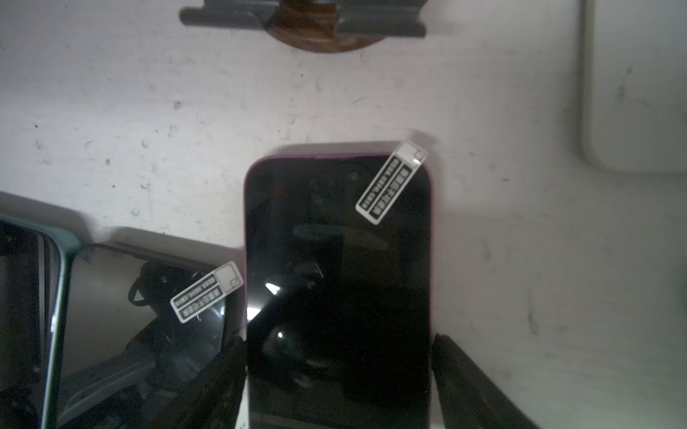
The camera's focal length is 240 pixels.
<question>Shift needed to aim at the purple-edged phone at column 338, row 278, excluding any forward motion (centimetres)?</question>
<answer>Left by 0.0 centimetres, up by 2.6 centimetres.</answer>
